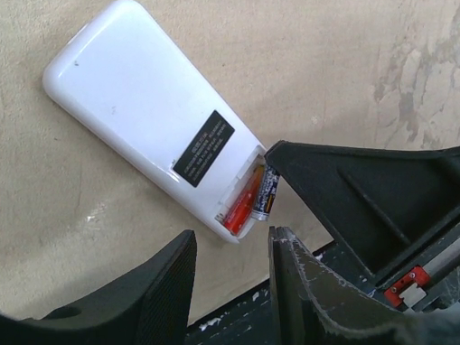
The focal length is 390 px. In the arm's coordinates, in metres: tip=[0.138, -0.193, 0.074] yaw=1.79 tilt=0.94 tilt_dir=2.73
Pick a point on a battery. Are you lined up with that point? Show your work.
Battery: at (267, 192)
Spot straight below the gripper: (157, 201)
Offset right in the picture: about 0.057 m
Offset up in the picture: about 0.001 m
Picture right, in the arm's axes = (cos(yaw), sin(yaw)) = (cos(1.79), sin(1.79)) = (-0.217, 0.976)
Picture up, in the arm's axes = (-sin(yaw), cos(yaw)) = (-0.976, -0.217)
Move = offset right * picture right + offset up * picture up = 0.057 * (-0.217, 0.976) + 0.001 * (-0.976, -0.217) = (-0.013, 0.055) m
Target = tip + move = (0.138, -0.193) + (-0.013, 0.055) = (0.125, -0.138) m
Length of the move = sqrt((-0.013)^2 + 0.055^2) = 0.057 m
Lined up (within 0.02 m)? 0.057 >= 0.02, so no
